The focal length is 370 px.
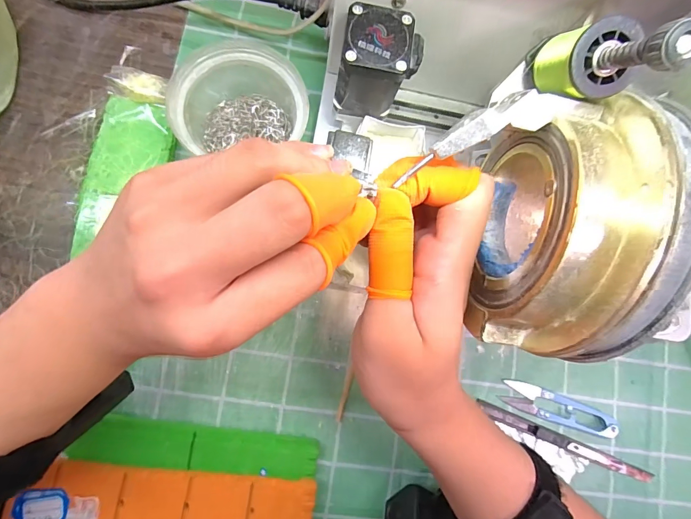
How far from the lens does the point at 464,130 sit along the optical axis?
155 mm

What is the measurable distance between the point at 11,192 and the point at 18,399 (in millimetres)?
212

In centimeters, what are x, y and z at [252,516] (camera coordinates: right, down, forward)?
(-6.5, 17.9, 25.9)

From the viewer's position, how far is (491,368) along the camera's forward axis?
12.56 inches

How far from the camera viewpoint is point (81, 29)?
303mm

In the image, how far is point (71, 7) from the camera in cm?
30.2

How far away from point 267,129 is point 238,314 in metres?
0.208

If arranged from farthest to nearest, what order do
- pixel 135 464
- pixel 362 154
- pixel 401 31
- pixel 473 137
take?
pixel 135 464 → pixel 401 31 → pixel 362 154 → pixel 473 137

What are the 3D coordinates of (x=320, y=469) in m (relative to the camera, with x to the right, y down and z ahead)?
(-0.020, 0.165, 0.292)

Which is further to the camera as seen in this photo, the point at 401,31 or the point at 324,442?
the point at 324,442

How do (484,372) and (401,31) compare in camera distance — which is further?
(484,372)

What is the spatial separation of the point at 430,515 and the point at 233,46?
361 millimetres

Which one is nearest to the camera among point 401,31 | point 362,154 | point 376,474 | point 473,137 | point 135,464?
point 473,137

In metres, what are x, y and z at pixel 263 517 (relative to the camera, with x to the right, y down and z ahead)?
(-0.058, 0.181, 0.260)

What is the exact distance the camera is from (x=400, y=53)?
22.1 cm

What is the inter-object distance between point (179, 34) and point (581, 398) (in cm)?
47.6

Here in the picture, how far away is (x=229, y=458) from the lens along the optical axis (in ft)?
0.891

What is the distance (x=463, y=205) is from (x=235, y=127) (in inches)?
7.95

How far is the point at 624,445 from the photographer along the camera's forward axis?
326mm

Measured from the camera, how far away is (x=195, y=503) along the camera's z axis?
0.834 feet

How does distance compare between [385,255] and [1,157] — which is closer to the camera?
[385,255]

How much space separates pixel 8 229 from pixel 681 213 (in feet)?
1.316

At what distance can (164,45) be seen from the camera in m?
0.316
